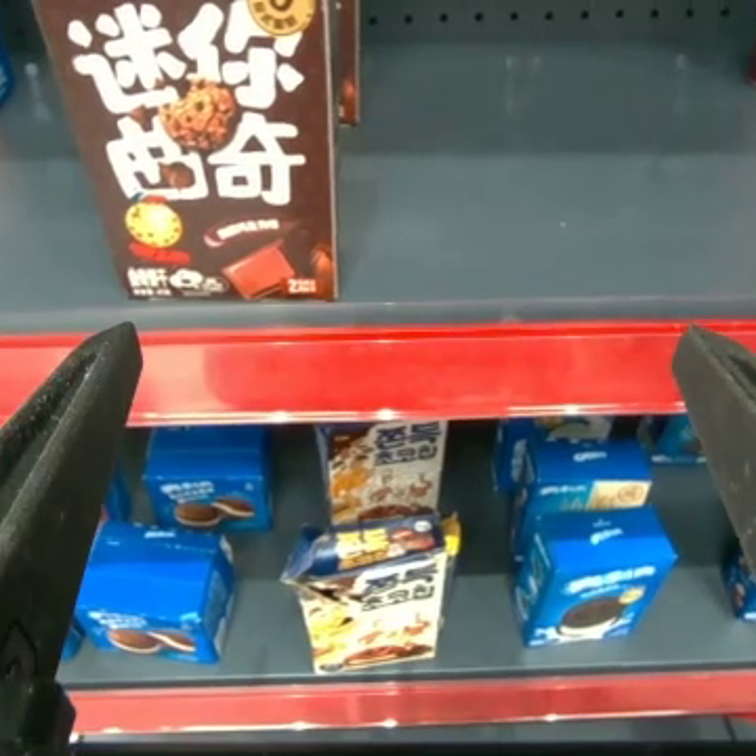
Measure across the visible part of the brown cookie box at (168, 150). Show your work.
Real size ≈ 9.8 cm
Edge pixels: (80, 150), (332, 150)
Size in the image = 332 - 80 = 252 px
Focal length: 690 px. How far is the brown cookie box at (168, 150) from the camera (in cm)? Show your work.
Distance from the camera = focal length · real size / size in the image = 690 · 9.8 / 252 = 26.8 cm
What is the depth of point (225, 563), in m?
0.638
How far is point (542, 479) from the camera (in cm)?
57.3
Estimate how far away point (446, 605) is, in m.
0.635
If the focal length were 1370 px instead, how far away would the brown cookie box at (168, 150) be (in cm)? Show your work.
Distance from the camera = focal length · real size / size in the image = 1370 · 9.8 / 252 = 53.3 cm
